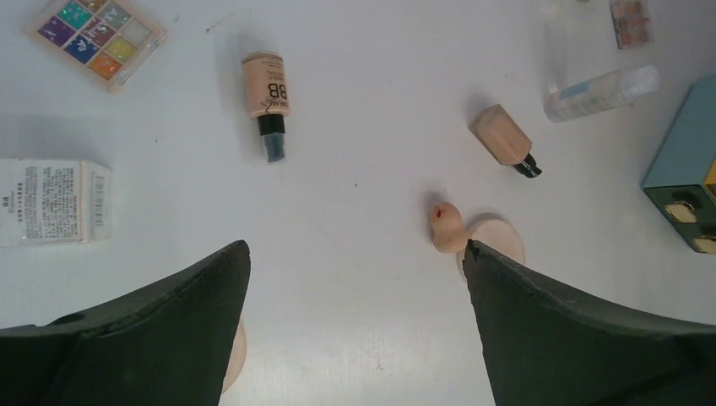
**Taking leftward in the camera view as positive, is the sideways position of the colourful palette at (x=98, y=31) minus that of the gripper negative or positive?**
positive

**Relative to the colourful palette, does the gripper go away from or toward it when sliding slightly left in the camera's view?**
toward

